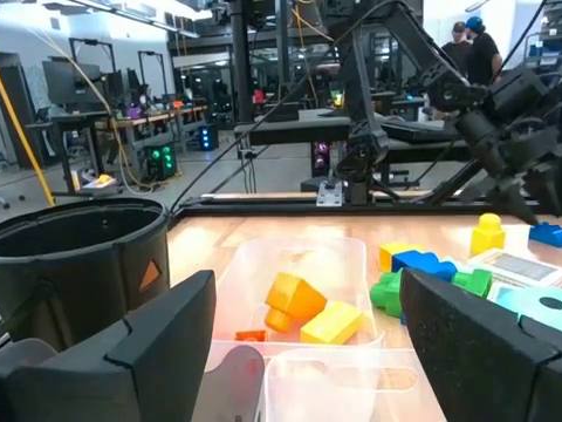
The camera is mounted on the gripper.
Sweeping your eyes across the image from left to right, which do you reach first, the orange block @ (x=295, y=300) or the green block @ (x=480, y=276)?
the orange block
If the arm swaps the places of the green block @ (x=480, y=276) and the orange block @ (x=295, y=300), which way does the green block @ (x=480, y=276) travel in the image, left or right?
left
